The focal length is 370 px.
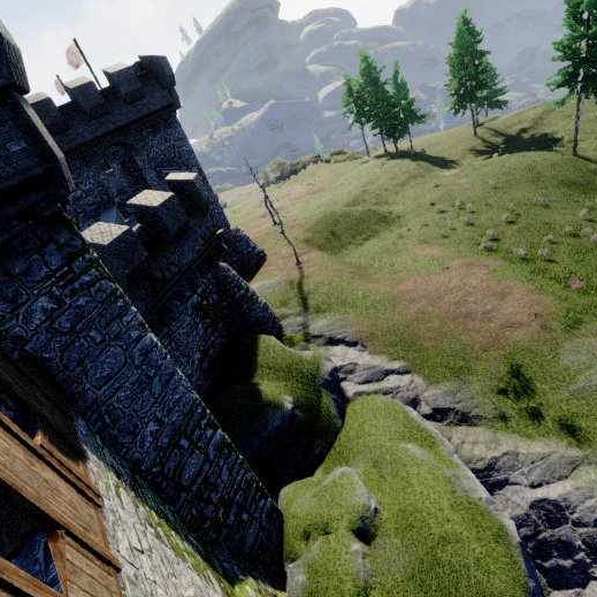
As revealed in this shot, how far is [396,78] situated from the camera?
43925 mm

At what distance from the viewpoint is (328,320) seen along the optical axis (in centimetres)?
2114

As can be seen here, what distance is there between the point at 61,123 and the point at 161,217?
11472 millimetres

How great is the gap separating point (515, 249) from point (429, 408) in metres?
12.5

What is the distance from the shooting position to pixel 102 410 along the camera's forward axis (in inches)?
289

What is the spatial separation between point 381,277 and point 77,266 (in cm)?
1982

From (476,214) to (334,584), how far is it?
2623 cm

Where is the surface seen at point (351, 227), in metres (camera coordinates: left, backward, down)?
(-4.43, -31.49, -6.14)

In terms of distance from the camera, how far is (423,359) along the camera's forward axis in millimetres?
17554

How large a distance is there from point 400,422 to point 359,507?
3.95 metres

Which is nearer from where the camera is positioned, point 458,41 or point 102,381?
point 102,381

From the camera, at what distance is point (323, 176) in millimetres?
55890

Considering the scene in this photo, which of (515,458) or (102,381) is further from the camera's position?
(515,458)

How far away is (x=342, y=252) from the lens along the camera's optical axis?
29444mm

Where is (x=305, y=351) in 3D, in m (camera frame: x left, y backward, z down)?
(-0.29, -18.67, 2.62)

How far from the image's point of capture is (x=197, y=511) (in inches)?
372

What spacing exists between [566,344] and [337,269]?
1340 cm

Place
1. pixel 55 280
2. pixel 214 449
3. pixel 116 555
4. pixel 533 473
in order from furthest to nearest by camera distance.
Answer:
pixel 533 473, pixel 214 449, pixel 55 280, pixel 116 555

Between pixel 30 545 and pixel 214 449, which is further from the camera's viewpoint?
pixel 214 449

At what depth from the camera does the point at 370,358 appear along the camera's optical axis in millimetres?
18441

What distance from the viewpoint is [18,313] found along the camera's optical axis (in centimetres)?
606

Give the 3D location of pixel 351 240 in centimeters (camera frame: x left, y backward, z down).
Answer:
(-425, -3031, -477)

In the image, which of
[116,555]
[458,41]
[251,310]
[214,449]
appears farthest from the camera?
[458,41]
